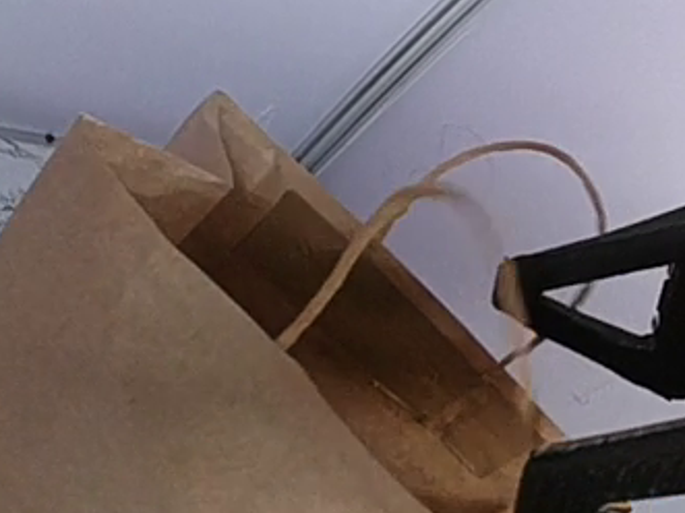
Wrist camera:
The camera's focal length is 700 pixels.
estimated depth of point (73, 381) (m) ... 0.203
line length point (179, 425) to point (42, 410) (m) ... 0.054
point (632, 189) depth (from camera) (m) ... 0.670
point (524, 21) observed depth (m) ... 0.764
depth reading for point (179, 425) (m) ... 0.195
